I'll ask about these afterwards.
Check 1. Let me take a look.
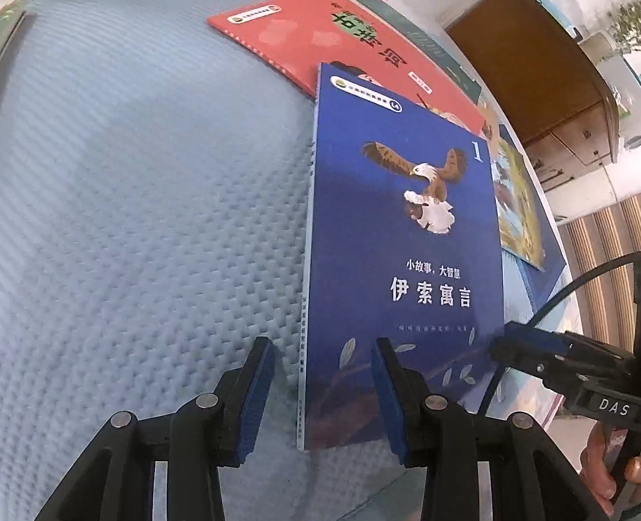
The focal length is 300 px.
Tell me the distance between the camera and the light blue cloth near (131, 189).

10.7 centimetres

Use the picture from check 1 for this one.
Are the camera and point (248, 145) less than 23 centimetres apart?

yes

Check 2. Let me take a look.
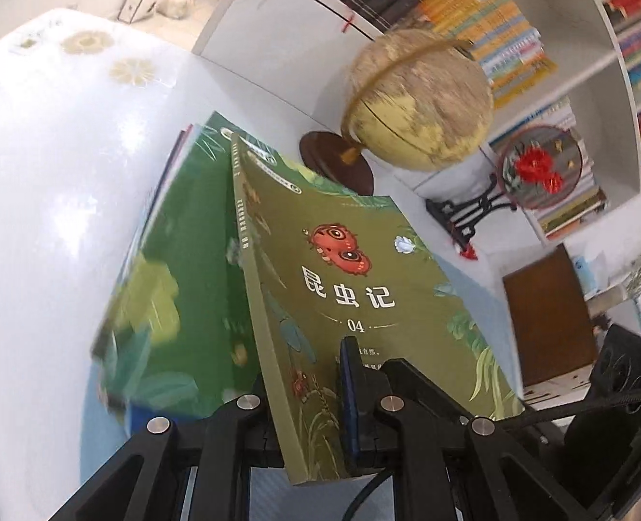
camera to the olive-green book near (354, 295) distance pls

18.0 centimetres

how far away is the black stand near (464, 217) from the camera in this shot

59.8 centimetres

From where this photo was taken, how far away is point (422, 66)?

23.3 centimetres

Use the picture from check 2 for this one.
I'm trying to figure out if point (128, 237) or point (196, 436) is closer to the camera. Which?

point (196, 436)

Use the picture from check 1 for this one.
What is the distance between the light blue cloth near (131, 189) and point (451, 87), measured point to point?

29.6 centimetres

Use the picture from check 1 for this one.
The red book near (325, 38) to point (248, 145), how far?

13.5 centimetres

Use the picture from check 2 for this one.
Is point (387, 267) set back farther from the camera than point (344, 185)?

no

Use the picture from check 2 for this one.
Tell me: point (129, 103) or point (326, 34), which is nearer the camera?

point (129, 103)

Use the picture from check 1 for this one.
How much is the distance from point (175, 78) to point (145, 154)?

5.6 centimetres

